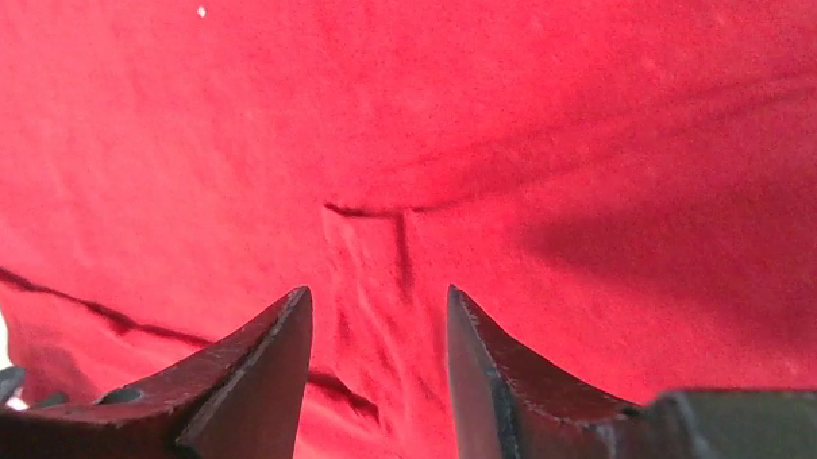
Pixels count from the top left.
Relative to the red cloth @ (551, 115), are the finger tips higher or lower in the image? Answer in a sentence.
The finger tips are lower in the image.
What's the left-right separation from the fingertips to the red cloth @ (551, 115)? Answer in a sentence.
Measured sideways from the fingers, the position of the red cloth @ (551, 115) is 1.9 in to the right.
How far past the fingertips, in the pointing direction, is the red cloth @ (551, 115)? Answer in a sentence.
The approach-axis offset between the TCP and the red cloth @ (551, 115) is 1.6 in.
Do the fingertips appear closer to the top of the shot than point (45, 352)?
Yes.
